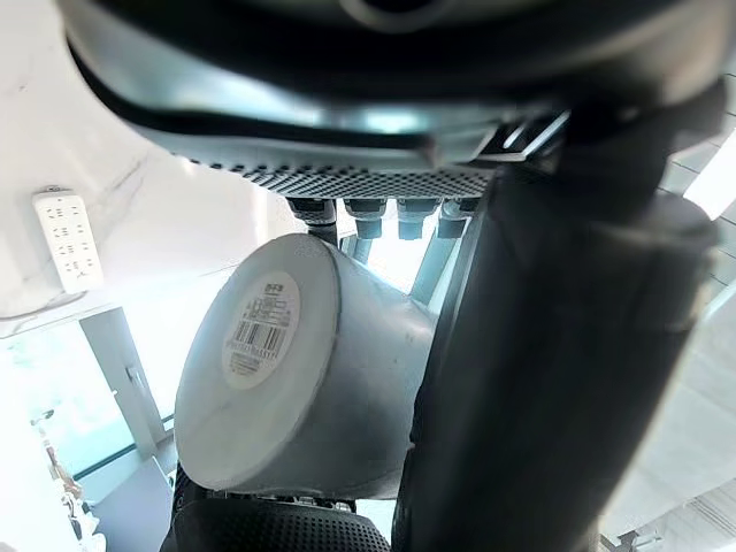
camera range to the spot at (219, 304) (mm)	117
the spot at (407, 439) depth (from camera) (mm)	89
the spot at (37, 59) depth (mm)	495
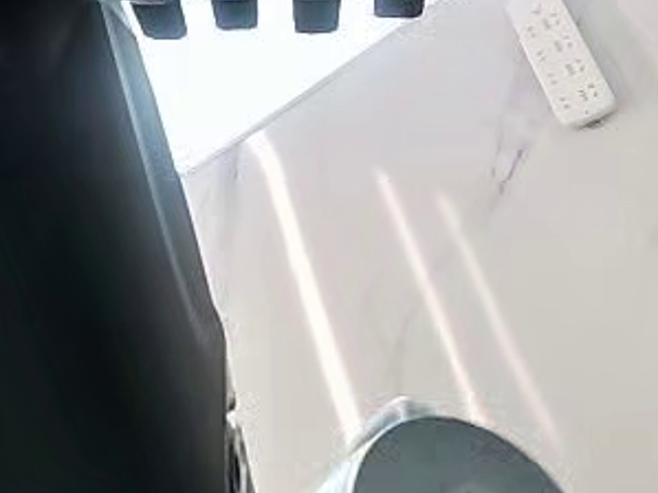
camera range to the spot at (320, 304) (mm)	1104
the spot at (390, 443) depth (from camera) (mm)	193
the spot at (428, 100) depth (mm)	1046
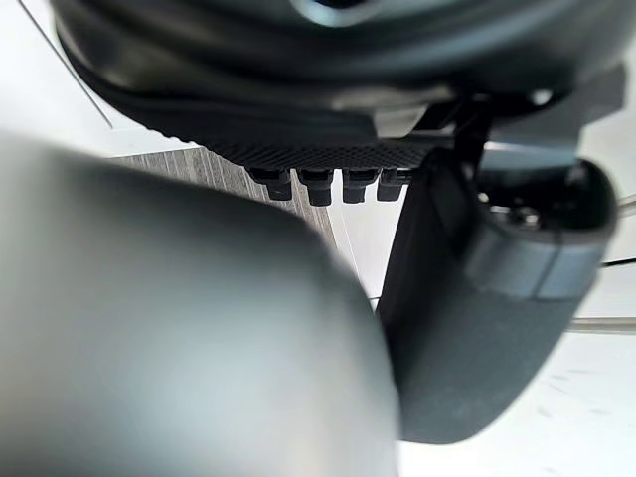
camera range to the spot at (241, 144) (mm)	68
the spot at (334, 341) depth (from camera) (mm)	68
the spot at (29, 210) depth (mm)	79
